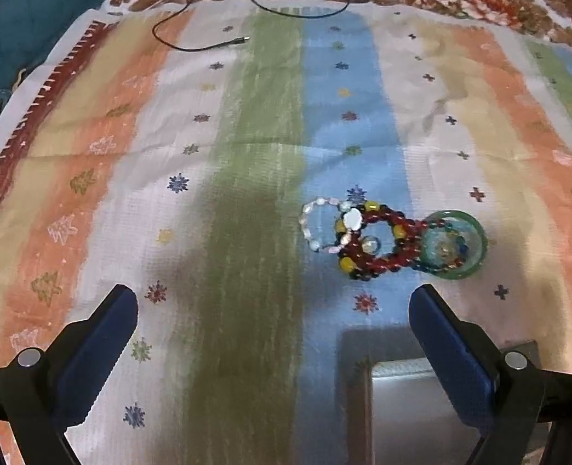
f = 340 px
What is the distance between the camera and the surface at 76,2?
529 millimeters

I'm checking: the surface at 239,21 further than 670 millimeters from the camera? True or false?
False

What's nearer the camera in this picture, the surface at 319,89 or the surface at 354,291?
The surface at 354,291

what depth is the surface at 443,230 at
319 millimeters

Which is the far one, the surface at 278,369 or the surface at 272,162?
The surface at 272,162

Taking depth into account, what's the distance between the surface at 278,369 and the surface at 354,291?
95 millimeters

